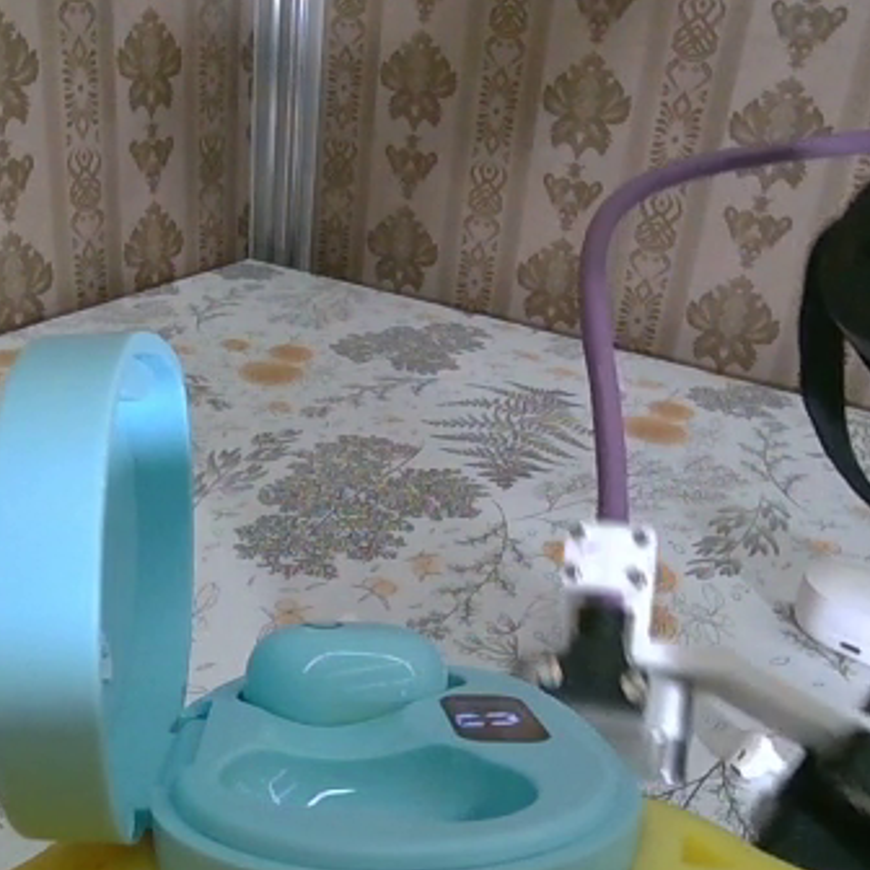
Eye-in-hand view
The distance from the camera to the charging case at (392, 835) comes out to seven centimetres.
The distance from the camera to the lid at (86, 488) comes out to six centimetres.
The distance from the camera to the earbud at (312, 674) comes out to nine centimetres.
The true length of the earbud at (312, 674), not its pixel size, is two centimetres.
